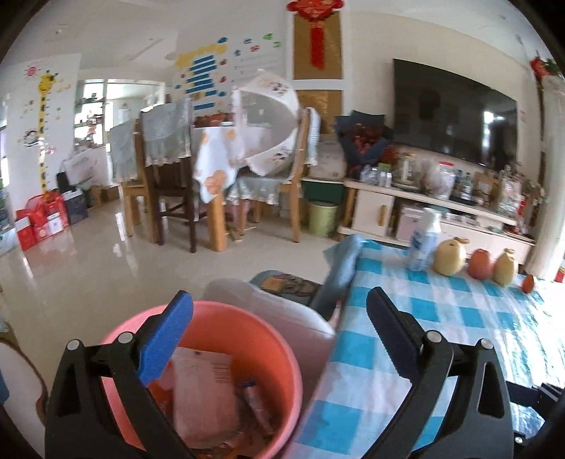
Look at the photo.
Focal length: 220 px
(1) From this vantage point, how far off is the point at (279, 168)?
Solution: 53 in
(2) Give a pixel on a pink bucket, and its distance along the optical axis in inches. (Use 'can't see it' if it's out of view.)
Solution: (275, 357), 8 in
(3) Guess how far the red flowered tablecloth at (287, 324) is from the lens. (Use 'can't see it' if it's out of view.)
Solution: can't see it
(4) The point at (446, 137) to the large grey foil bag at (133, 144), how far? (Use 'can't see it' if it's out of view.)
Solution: can't see it
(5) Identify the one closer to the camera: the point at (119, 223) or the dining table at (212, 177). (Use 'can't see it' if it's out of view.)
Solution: the dining table at (212, 177)
